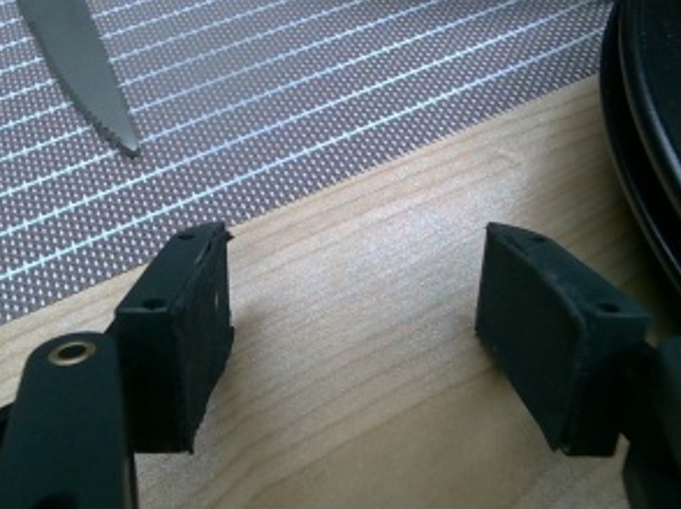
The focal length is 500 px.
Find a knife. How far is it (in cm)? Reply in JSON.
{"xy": [54, 10], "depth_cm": 16.9}
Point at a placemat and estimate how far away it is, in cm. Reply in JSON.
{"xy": [306, 63], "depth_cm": 15.2}
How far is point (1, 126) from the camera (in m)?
0.145
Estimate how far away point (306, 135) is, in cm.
13.7
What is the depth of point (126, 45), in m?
0.161
